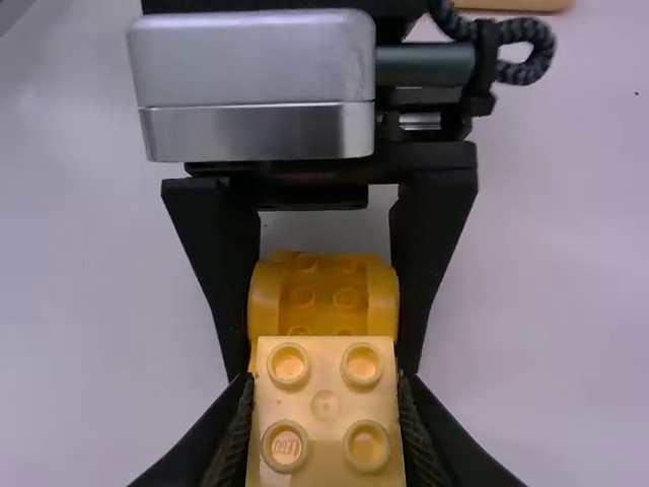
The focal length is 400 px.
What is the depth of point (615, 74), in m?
0.302
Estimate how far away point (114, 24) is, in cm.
33.4
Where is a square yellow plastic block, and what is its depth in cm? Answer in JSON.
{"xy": [326, 416], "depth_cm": 8.7}
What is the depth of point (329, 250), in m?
0.201
